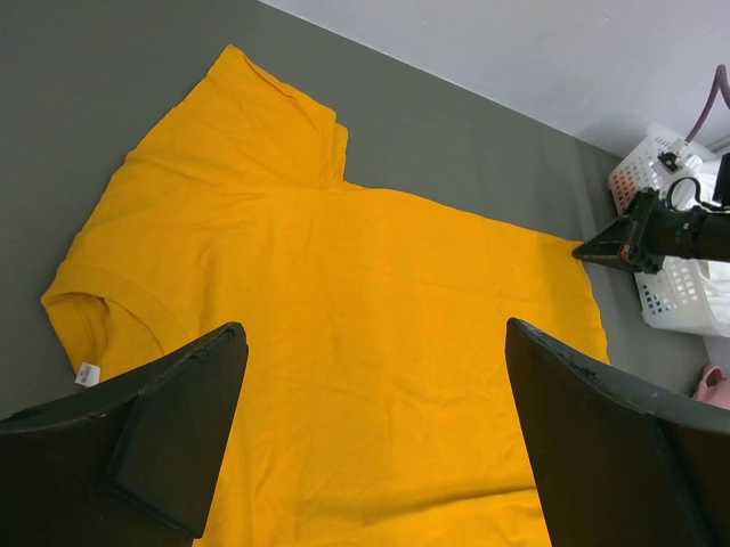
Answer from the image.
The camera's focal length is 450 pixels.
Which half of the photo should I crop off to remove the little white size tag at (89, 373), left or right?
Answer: Left.
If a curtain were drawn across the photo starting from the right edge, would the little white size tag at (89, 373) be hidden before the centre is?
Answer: No.
